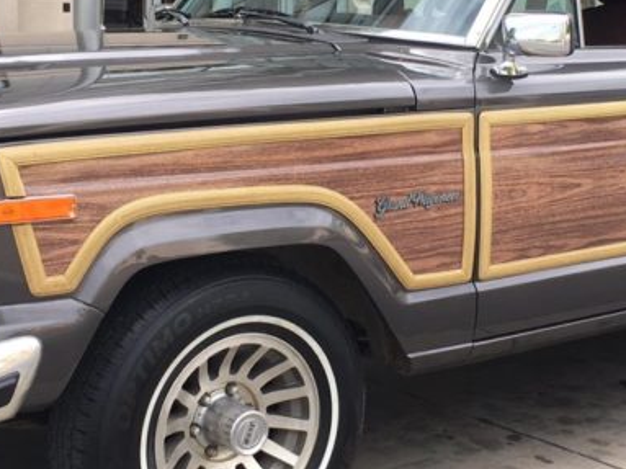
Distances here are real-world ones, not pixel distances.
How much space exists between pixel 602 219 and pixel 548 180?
304 millimetres

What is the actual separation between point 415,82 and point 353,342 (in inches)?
32.5

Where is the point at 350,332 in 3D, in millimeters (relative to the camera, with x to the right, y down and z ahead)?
(119, 304, 4083)

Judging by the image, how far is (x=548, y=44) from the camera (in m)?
4.11

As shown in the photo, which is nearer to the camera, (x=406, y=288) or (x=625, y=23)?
(x=406, y=288)

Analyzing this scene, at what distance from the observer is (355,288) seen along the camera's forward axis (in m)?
4.00

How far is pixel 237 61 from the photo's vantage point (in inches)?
157

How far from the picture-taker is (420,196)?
13.0ft

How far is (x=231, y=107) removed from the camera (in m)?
3.60

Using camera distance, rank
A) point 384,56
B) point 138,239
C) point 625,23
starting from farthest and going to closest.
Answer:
point 625,23
point 384,56
point 138,239

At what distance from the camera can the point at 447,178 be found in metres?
4.04

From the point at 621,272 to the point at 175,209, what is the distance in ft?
5.90

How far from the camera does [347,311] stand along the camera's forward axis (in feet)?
13.4

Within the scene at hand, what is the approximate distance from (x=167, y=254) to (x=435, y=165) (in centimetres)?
96

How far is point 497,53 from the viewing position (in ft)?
13.8

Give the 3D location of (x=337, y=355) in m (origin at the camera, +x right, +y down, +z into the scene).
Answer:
(0.07, 0.36, 3.89)

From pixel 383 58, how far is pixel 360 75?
0.29m

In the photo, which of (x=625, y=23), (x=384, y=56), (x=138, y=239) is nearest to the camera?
(x=138, y=239)

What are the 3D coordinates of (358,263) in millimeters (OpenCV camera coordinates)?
(136, 86, 3854)

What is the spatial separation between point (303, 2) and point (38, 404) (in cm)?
201

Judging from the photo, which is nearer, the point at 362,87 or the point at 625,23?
the point at 362,87

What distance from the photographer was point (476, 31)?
4216 mm

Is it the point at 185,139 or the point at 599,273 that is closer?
the point at 185,139
